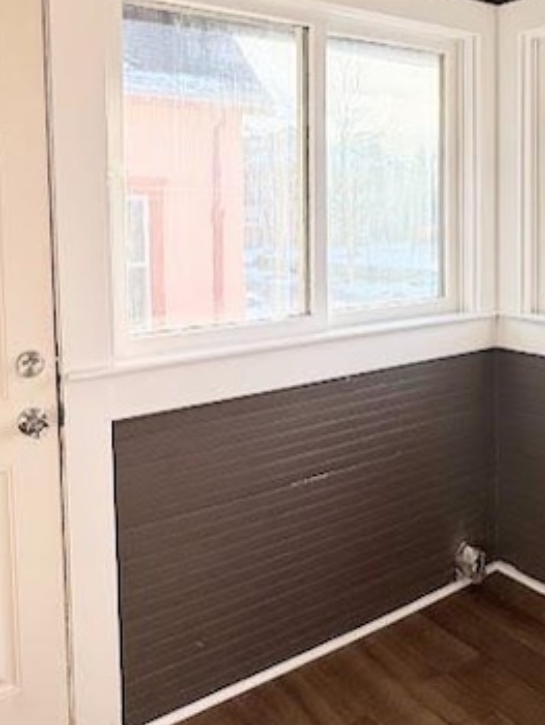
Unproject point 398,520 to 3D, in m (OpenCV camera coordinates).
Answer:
(0.46, 0.53, 2.62)

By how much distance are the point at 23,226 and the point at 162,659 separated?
1.27 metres

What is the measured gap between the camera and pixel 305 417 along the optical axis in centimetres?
231

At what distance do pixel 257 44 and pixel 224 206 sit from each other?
1.71ft

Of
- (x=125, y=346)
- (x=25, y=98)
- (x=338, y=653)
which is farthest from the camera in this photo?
(x=338, y=653)

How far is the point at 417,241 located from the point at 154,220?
1069mm

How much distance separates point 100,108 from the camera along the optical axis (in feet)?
5.77

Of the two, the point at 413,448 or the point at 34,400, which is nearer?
the point at 34,400

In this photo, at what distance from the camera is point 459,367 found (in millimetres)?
2691

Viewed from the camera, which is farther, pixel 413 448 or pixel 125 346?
pixel 413 448

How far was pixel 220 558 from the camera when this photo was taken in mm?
2221

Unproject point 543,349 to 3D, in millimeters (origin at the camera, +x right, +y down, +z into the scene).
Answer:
(1013, -70, 2573)

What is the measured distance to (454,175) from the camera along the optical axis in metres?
2.60

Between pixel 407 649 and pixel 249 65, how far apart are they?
1.97 metres

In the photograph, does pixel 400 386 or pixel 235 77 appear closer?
pixel 235 77

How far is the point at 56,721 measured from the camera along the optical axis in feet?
6.72

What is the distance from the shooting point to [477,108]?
2.52 m

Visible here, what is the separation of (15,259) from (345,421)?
3.88 ft

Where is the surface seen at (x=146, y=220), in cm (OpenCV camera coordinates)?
(-35, -42, 197)

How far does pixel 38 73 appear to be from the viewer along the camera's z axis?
167 centimetres

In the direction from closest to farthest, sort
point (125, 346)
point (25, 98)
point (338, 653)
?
point (25, 98) < point (125, 346) < point (338, 653)

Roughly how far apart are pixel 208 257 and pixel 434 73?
1.20 meters

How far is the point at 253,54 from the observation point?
2.06 m
